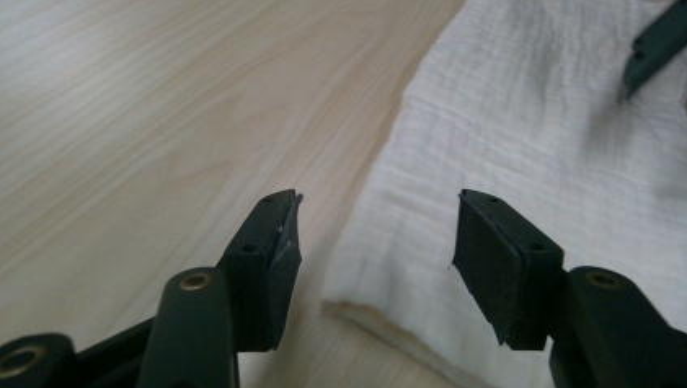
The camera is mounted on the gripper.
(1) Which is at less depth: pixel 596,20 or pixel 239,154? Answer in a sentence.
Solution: It looks like pixel 239,154 is nearer.
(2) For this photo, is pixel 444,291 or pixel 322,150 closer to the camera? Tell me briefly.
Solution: Should be pixel 444,291.
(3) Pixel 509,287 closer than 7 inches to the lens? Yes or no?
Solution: yes
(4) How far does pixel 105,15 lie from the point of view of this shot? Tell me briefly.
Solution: Estimated at 7.2 inches.
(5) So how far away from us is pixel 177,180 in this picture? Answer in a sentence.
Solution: It's roughly 5.7 inches from the lens.
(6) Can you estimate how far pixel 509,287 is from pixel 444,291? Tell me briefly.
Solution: 2.6 inches or so.
